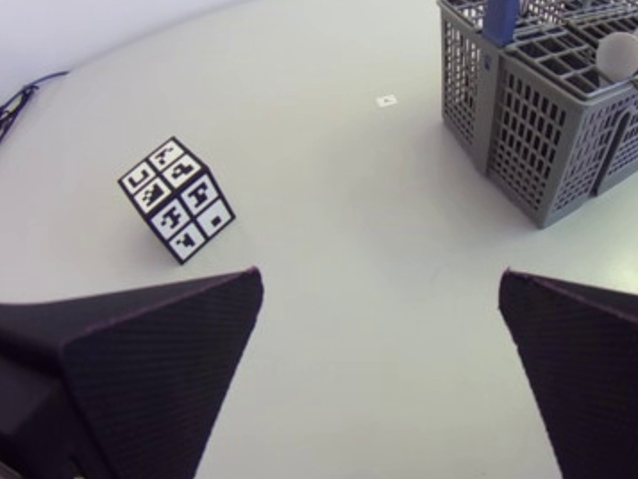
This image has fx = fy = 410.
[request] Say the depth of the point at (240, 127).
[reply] The point at (240, 127) sits about 39.0 cm away.
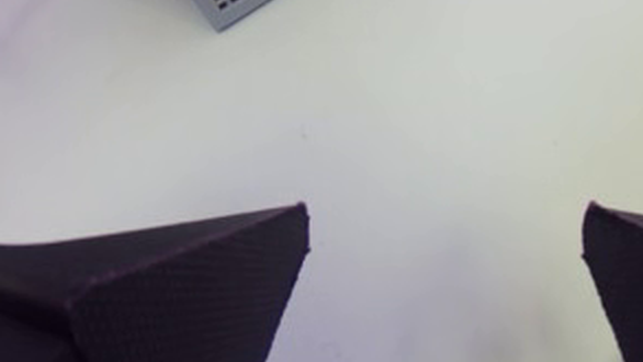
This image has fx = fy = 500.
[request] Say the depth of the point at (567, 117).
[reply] The point at (567, 117) sits about 18.7 cm away.
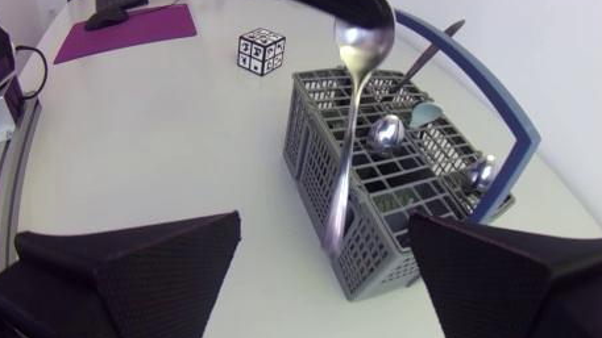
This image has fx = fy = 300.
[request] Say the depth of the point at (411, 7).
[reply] The point at (411, 7) sits about 70.7 cm away.
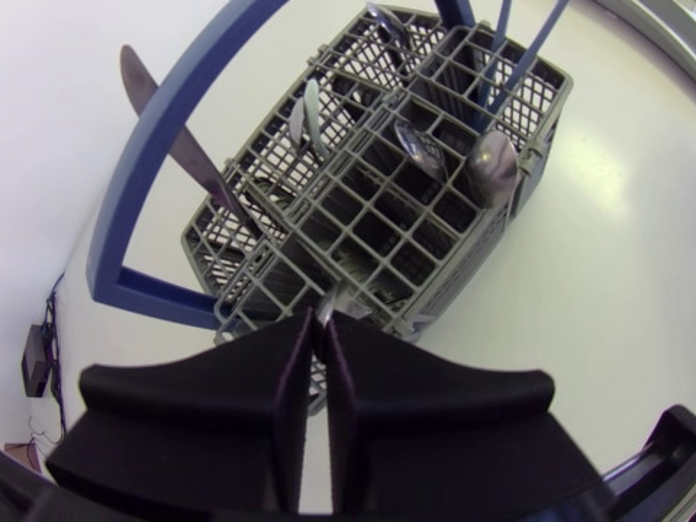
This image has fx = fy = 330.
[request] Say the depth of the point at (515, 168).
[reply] The point at (515, 168) sits about 11.5 cm away.
